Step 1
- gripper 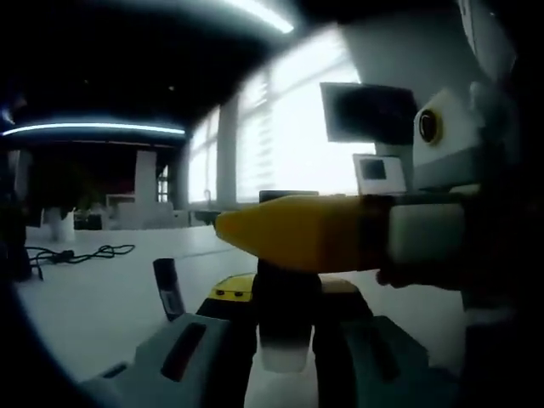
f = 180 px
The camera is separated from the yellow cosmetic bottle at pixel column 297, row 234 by 5.7 cm.
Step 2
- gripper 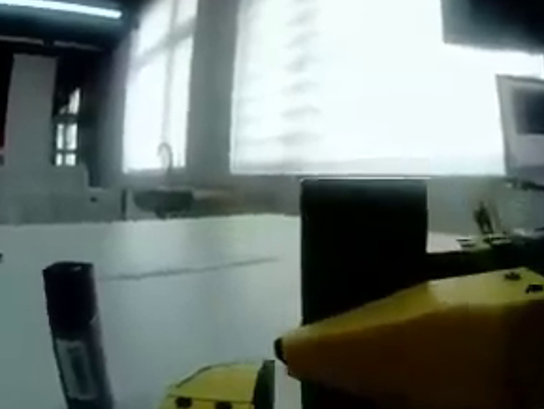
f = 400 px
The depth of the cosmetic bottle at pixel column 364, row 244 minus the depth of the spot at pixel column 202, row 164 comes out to -267.6 cm.
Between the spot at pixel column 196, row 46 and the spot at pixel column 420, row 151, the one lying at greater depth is the spot at pixel column 196, row 46.
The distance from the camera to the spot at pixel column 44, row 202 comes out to 123.1 cm.
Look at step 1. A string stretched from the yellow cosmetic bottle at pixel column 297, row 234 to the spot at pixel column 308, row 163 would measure 158.3 cm.
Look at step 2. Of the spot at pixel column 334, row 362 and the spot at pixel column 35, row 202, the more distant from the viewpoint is the spot at pixel column 35, row 202.
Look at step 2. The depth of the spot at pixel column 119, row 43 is 429.7 cm.
